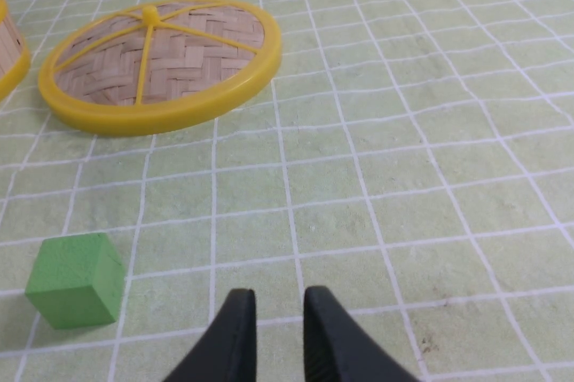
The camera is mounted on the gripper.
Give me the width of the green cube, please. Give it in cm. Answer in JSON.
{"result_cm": 5.2}
